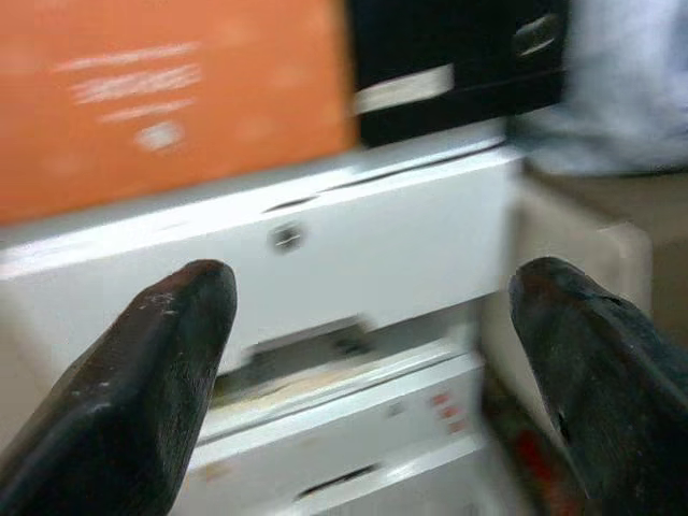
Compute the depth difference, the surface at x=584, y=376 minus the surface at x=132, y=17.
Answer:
Roughly -19.0 cm.
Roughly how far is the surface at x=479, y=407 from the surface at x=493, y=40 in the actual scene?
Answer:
Roughly 43.4 cm.
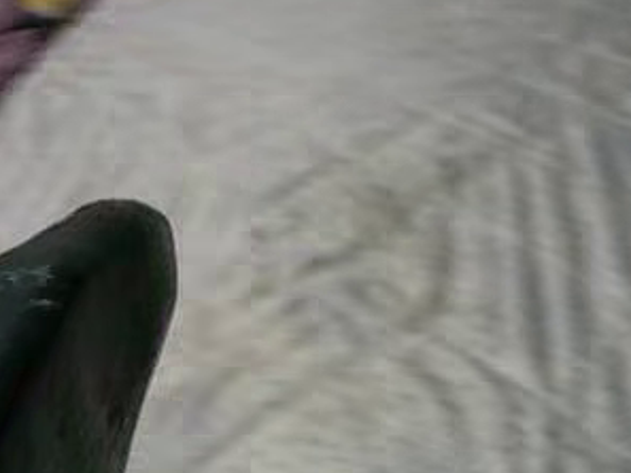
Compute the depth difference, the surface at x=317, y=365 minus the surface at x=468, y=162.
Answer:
Roughly -14.9 cm.
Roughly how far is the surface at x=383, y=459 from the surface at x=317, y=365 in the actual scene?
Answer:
Roughly 8.2 cm.
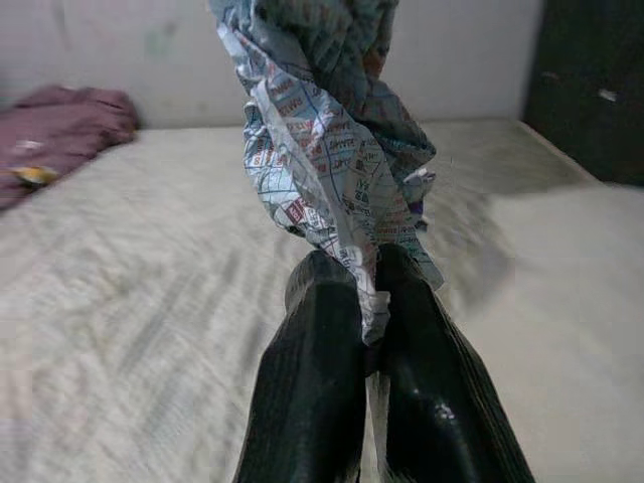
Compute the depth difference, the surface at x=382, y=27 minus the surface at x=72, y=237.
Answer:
Roughly -68.2 cm.
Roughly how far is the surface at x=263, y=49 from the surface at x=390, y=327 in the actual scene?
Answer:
Roughly 5.8 cm.
